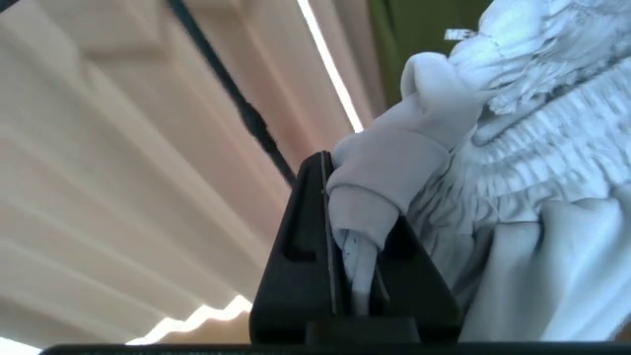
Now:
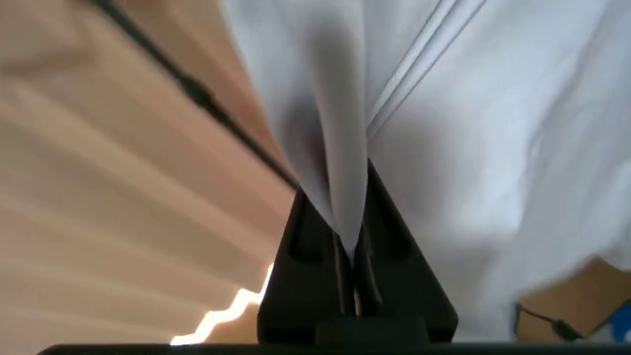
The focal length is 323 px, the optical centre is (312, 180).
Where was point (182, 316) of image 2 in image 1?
[175, 301]
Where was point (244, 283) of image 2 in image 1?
[240, 288]
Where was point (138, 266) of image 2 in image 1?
[149, 246]
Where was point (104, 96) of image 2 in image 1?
[165, 91]
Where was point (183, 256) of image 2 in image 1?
[193, 249]
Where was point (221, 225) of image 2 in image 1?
[236, 229]
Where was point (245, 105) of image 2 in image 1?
[291, 128]
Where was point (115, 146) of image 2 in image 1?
[162, 137]
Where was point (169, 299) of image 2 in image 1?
[167, 283]
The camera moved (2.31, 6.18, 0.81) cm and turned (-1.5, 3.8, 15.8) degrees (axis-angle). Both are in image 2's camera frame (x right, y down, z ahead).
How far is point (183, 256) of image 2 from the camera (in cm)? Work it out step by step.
Match in image 1: (193, 249)
Lens distortion: small
With the camera's turn undone = (193, 249) rotated by (1.5, -3.8, -15.8) degrees = (192, 275)
Shift in y = 275 - 256 = 19 px
Pixels from centre = 275 - 180 = 95 px
Depth = (focal length * move down - pixels from centre * move ahead) / shift = (323 * 6.18 - 95 * 0.81) / 19 = (1996.14 - 76.95) / 19 = 1919.19 / 19 = 101.0 cm
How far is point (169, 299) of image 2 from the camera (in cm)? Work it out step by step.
Match in image 1: (167, 283)
Lens distortion: small
With the camera's turn undone = (167, 283) rotated by (1.5, -3.8, -15.8) degrees = (176, 316)
Shift in y = 316 - 299 = 17 px
Pixels from centre = 316 - 180 = 136 px
Depth = (focal length * move down - pixels from centre * move ahead) / shift = (323 * 6.18 - 136 * 0.81) / 17 = (1996.14 - 110.16) / 17 = 1885.98 / 17 = 110.9 cm
